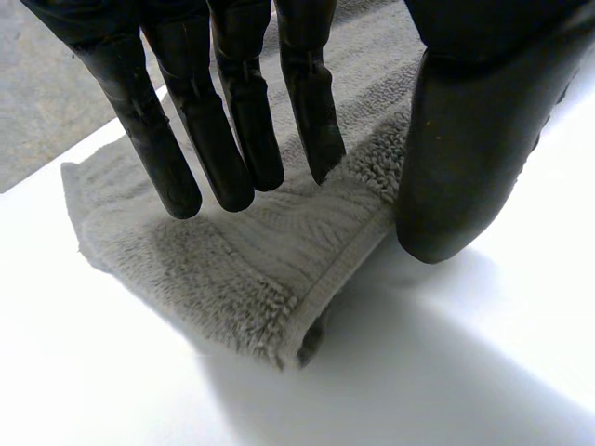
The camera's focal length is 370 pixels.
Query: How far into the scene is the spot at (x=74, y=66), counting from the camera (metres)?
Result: 0.543 metres
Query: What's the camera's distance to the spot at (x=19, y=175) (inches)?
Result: 21.7 inches
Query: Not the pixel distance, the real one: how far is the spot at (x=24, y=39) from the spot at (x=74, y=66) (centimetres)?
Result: 6.3 centimetres
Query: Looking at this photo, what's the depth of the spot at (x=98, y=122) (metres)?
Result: 0.584 metres
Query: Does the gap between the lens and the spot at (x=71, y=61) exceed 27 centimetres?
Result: Yes
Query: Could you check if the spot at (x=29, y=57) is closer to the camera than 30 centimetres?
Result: No
